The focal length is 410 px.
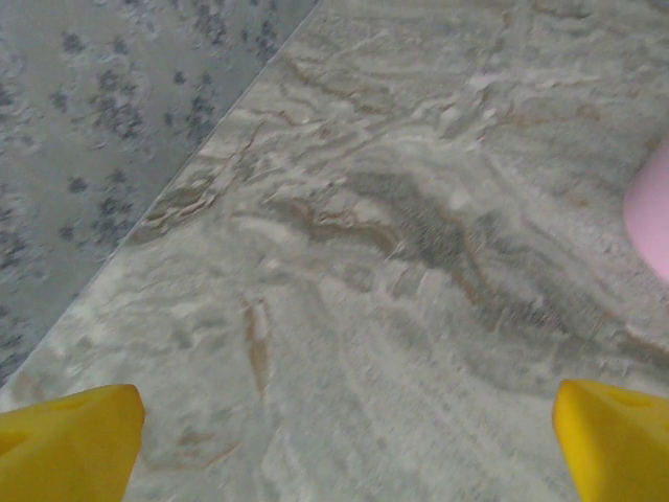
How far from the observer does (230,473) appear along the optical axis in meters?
0.180

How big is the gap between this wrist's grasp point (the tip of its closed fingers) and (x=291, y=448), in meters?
0.106

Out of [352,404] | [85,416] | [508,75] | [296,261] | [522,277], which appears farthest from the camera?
[508,75]

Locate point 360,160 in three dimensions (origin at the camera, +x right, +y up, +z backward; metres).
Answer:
(0.013, 0.059, -0.265)

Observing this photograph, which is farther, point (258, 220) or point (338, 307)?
point (258, 220)

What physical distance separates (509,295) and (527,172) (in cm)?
8.3

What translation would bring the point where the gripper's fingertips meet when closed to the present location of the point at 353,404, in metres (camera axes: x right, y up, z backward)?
(0.005, -0.035, -0.096)

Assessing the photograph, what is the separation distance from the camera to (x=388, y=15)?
347 millimetres

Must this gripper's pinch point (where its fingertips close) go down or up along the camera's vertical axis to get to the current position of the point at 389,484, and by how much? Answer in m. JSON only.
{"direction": "down", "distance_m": 0.062}

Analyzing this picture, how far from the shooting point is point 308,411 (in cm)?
19.0

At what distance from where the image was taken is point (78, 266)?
0.958ft

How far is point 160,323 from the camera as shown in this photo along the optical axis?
0.224 m

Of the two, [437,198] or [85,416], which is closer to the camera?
[85,416]

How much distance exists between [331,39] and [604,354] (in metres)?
0.300

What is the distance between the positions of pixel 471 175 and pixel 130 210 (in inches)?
10.01

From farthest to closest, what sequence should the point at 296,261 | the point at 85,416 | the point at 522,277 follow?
the point at 296,261, the point at 522,277, the point at 85,416

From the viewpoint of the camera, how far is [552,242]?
21.7cm

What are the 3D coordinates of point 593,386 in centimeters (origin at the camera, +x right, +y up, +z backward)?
(5.2, -2.7, -8.3)

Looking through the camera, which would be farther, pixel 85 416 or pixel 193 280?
pixel 193 280

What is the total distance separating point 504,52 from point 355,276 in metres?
0.212

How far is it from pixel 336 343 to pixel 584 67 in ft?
0.842

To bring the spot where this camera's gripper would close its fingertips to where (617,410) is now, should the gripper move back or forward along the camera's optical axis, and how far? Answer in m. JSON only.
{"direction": "back", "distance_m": 0.020}

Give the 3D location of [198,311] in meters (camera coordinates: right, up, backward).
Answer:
(-0.078, -0.033, -0.224)

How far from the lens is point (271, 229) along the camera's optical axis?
246 mm

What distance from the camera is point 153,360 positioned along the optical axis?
0.213 metres

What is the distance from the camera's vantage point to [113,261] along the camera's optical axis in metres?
0.250

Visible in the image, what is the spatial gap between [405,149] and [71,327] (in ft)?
0.740
